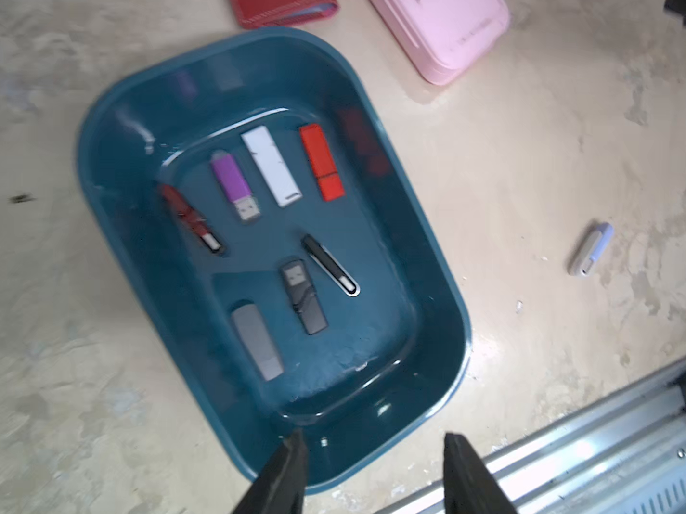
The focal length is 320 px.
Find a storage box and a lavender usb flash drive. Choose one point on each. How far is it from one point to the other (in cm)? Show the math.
Storage box: pixel (121, 151), depth ≈ 18.7 cm
Lavender usb flash drive: pixel (590, 248), depth ≈ 30.9 cm
Offset across the image ≈ 35.3 cm
Depth offset = 30.9 − 18.7 = 12.2 cm
Total distance = √(offset across the image² + depth offset²) = √(35.3² + 12.2²) = 37.3 cm
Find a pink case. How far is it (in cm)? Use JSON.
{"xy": [441, 26], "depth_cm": 25.5}
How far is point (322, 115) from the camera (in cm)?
25.7
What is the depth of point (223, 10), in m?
0.244
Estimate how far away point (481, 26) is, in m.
0.263
